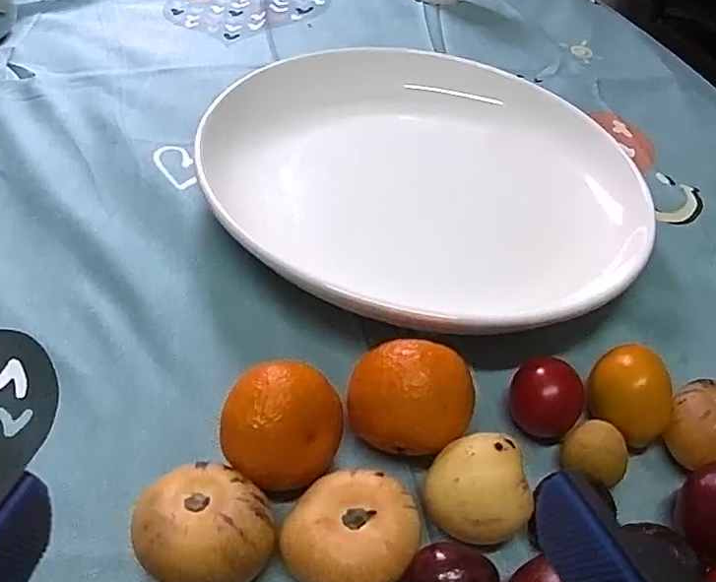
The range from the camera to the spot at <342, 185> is 334mm.
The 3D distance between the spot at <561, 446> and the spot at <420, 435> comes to 62mm.
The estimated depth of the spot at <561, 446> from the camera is 224mm.
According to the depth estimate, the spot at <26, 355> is 237mm from the camera.
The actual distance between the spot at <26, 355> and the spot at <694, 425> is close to 287mm.
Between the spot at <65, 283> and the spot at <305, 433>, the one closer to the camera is the spot at <305, 433>.
